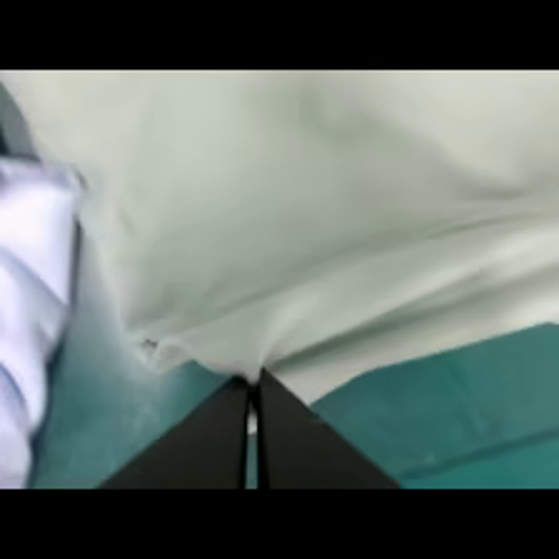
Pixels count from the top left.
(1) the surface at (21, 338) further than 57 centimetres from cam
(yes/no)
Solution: no
